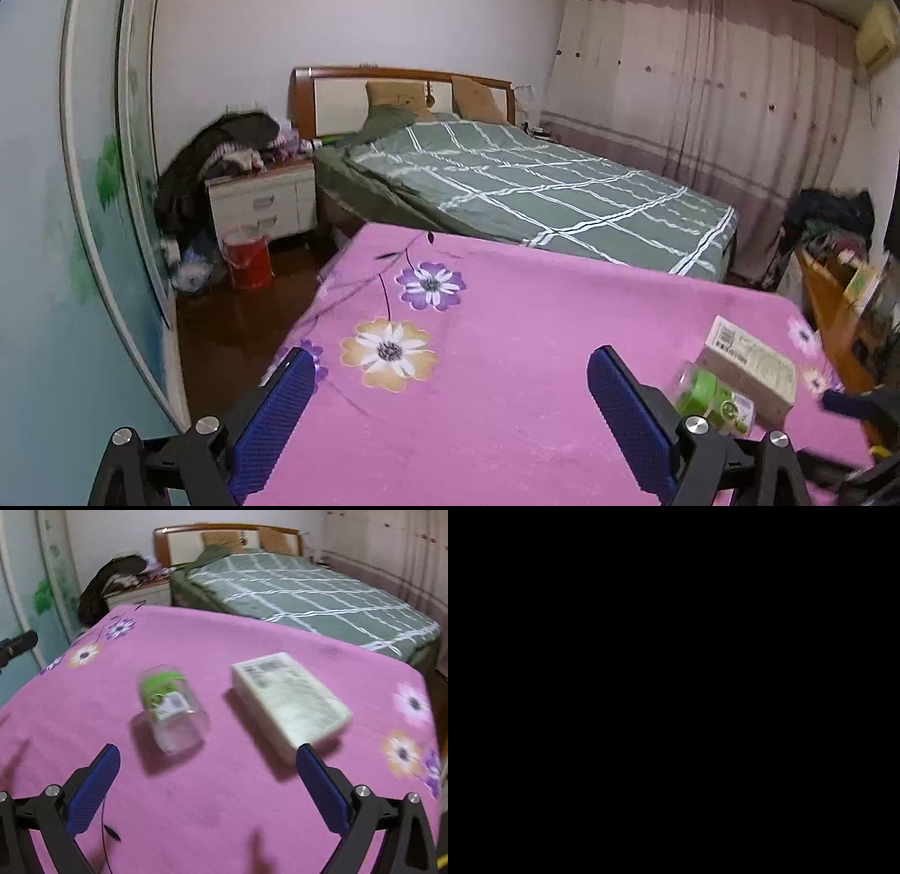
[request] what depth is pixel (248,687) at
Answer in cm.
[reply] about 21.1cm
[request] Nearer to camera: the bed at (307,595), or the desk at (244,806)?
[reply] the desk
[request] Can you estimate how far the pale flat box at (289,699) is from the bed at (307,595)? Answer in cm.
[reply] about 120.0cm
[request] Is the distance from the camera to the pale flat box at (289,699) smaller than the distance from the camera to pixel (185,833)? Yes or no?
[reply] no
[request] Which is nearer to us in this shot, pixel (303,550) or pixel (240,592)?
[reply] pixel (240,592)
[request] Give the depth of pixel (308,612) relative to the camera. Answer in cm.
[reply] about 90.2cm
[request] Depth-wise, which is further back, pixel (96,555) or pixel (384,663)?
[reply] pixel (96,555)
